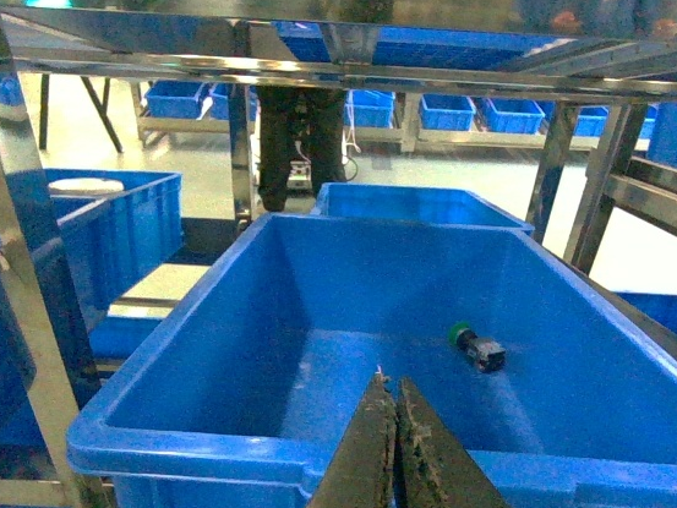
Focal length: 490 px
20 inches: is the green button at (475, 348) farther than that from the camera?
Yep
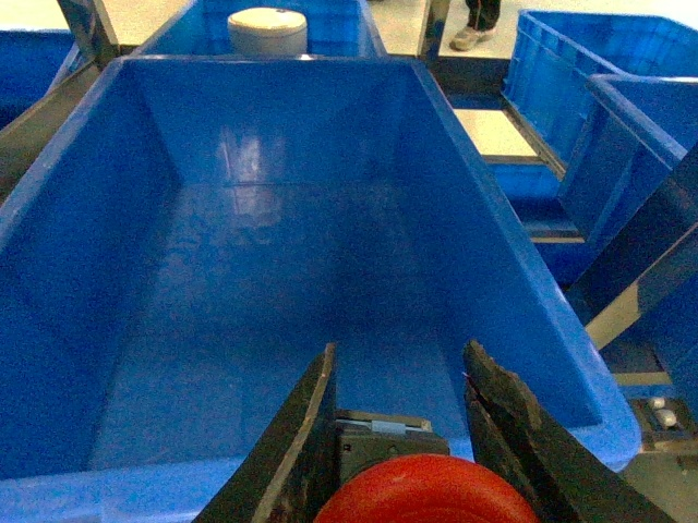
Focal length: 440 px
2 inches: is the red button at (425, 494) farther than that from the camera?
Yep
